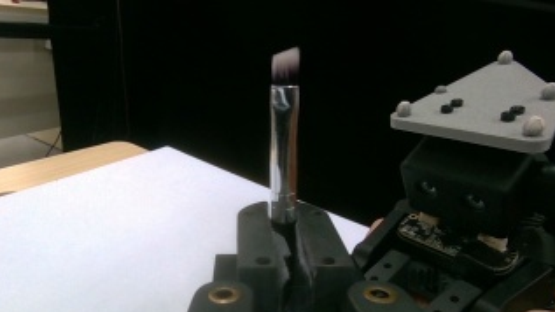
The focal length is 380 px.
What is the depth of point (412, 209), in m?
0.18
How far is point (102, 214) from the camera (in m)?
0.41
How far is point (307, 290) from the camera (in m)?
0.08
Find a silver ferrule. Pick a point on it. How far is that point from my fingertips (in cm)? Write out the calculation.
Where the fingertips would meet: at (276, 235), depth: about 11.4 cm
Silver ferrule: at (286, 93), depth: about 8.7 cm
Forward = object depth - fingertip depth = 8.7 - 11.4 = -2.7 cm
Right of the fingertips: about 0.0 cm
Down from the fingertips: about -3.4 cm
Straight-line distance = sqrt(forward^2 + right^2 + down^2) = sqrt((-2.7)^2 + 0.0^2 + (-3.4)^2) = 4.3 cm
